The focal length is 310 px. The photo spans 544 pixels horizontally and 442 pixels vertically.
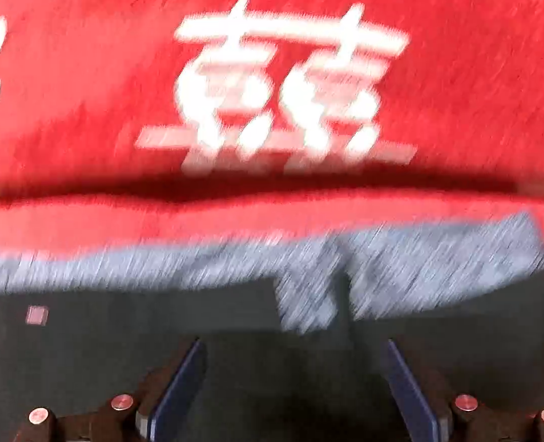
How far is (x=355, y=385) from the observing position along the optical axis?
0.20 metres

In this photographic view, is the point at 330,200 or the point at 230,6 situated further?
the point at 330,200

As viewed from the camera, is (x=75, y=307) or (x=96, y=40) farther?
(x=75, y=307)

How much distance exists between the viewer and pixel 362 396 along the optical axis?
191 millimetres

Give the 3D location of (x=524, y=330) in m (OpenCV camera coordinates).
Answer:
(0.225, 0.090, 0.197)

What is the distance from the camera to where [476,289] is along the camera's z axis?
8.71 inches

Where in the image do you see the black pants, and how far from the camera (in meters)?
[100,358], 0.210 meters

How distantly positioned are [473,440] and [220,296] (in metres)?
0.21

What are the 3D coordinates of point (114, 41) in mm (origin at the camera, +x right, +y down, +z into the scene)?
(-101, -117, 157)

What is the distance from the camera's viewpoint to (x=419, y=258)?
24.0 cm

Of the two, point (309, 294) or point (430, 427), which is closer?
point (430, 427)

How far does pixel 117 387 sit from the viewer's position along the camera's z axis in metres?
0.20

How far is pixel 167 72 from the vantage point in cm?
18.6

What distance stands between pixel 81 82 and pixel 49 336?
0.22 metres

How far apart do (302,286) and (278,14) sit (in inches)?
7.67

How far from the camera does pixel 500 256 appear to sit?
0.23 m

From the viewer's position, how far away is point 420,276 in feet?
0.76

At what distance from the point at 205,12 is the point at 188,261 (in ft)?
0.63
